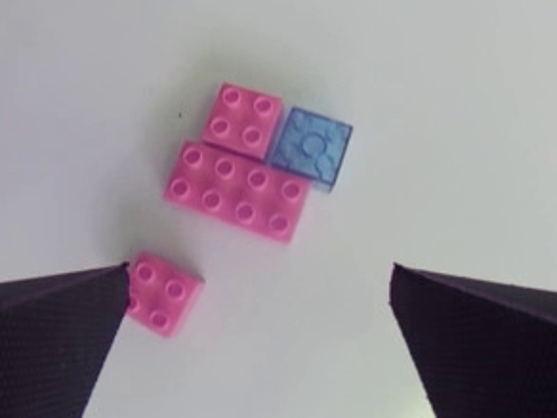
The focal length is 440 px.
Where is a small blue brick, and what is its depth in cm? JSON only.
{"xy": [313, 138], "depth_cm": 20.3}
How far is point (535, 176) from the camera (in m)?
0.211
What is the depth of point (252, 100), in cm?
20.7
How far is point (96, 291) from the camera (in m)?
0.090
